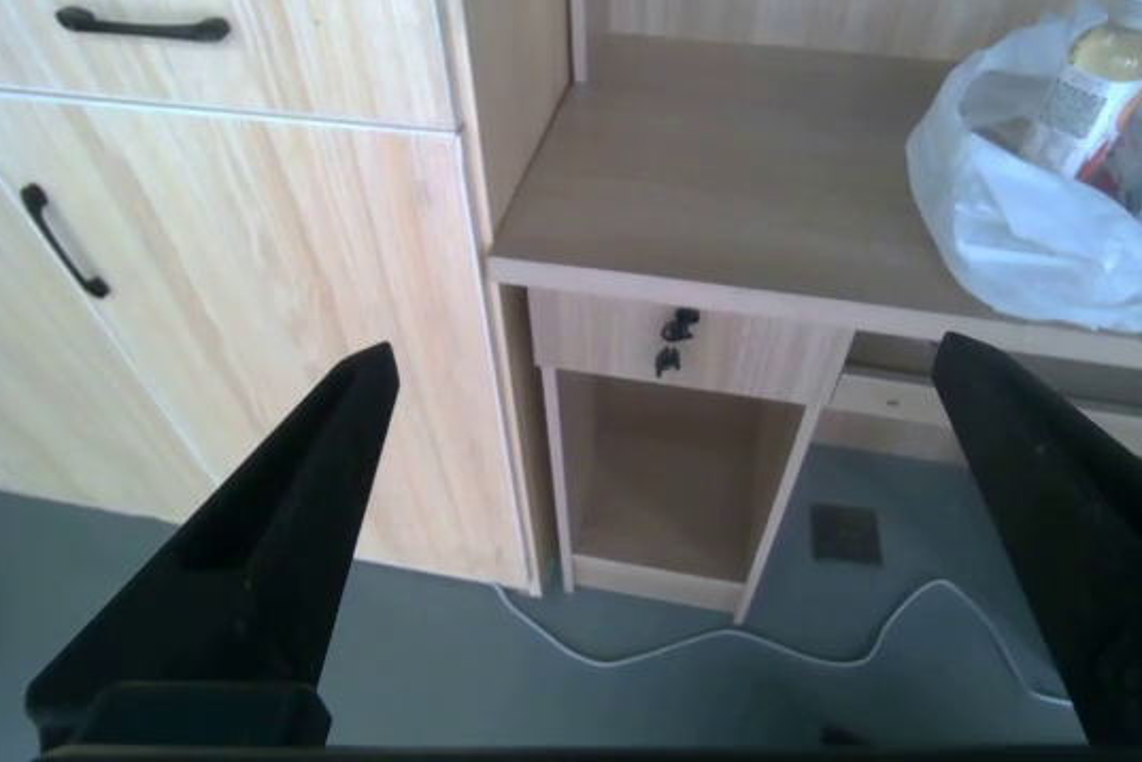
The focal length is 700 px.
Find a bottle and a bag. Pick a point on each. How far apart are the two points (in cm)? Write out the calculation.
Bottle: pixel (1115, 60), depth ≈ 54.0 cm
Bag: pixel (1053, 254), depth ≈ 48.6 cm
Gap across the image ≈ 18.3 cm
Depth gap = 54.0 - 48.6 = 5.4 cm
Total distance = sqrt(gap across the image^2 + depth gap^2) = sqrt(18.3^2 + 5.4^2) = 19.1 cm
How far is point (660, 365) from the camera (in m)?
0.62
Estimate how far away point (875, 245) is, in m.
0.59
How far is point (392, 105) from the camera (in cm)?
49.2
